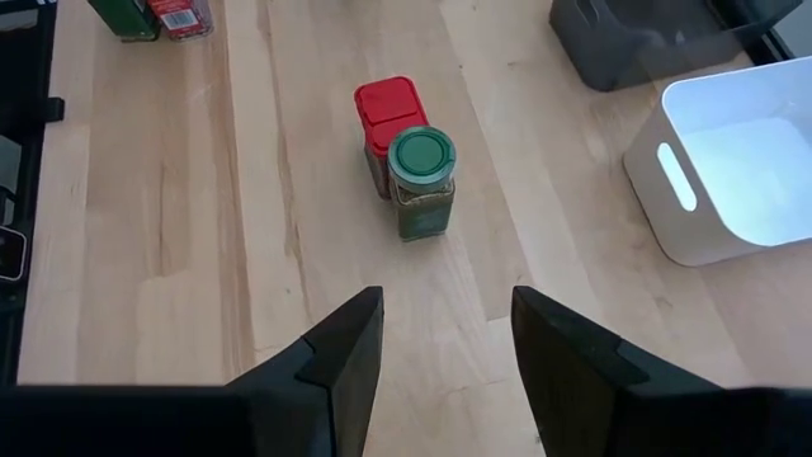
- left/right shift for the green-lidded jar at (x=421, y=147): left 0.002 m
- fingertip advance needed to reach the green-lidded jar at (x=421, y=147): 0.176 m
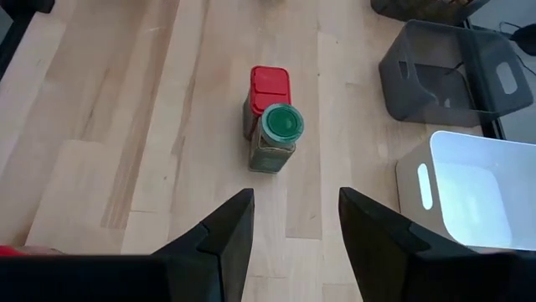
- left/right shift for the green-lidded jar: left 0.002 m
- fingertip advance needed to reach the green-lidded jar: 0.162 m
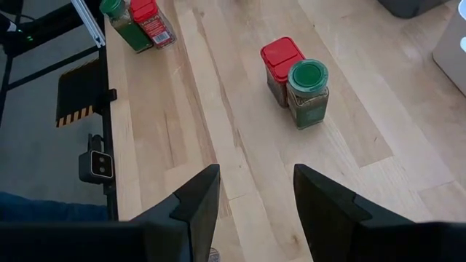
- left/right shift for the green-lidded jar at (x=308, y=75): right 0.073 m
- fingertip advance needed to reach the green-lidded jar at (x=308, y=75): 0.177 m
